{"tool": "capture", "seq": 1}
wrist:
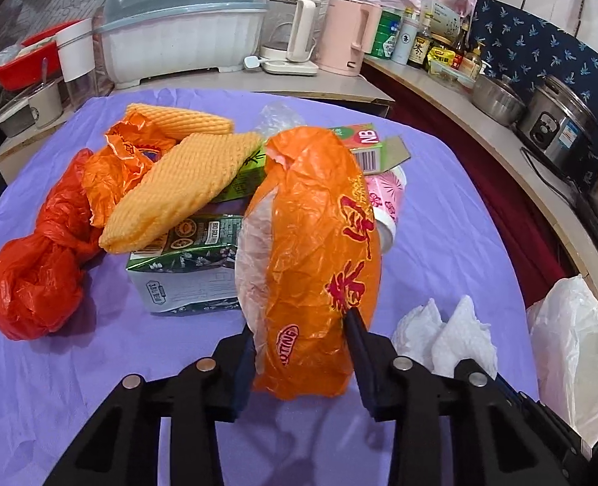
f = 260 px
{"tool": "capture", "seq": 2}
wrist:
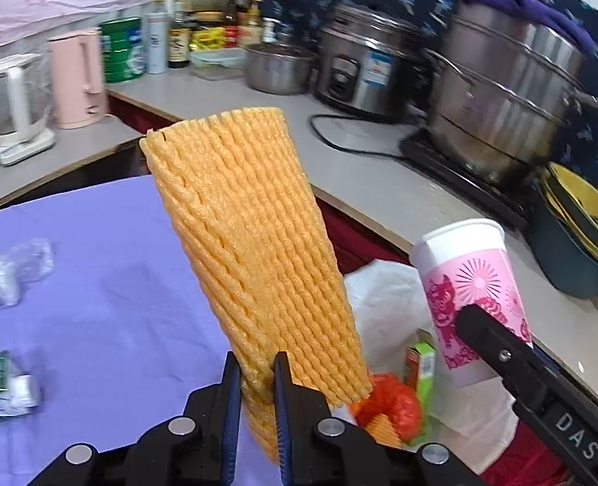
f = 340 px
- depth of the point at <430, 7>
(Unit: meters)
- Roughly 0.71m.
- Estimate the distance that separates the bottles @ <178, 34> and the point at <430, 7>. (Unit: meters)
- Roughly 0.72m.
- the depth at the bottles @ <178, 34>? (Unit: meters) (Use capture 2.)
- Roughly 0.84m.
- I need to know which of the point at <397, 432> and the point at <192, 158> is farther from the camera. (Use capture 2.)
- The point at <397, 432>.
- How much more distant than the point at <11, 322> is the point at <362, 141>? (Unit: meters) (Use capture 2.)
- Roughly 0.40m.
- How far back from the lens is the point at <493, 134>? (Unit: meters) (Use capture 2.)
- Roughly 0.48m.
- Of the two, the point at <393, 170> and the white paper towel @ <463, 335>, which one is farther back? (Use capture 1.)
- The point at <393, 170>.
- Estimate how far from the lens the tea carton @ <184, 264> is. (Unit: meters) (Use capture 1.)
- Roughly 0.12m.
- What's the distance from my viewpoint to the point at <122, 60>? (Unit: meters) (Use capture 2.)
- Roughly 0.74m.
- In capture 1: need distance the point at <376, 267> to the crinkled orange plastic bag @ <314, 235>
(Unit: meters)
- Roughly 0.05m.
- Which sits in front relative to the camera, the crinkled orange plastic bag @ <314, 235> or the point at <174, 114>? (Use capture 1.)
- The crinkled orange plastic bag @ <314, 235>.
